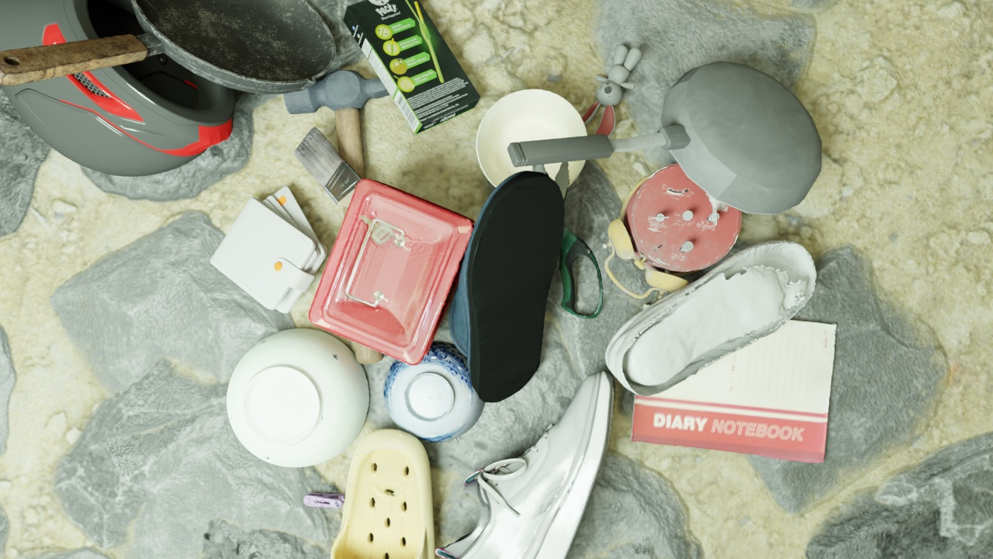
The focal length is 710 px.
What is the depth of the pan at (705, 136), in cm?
68.2
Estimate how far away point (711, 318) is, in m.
0.69
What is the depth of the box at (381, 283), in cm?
72.4
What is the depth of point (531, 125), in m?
0.73
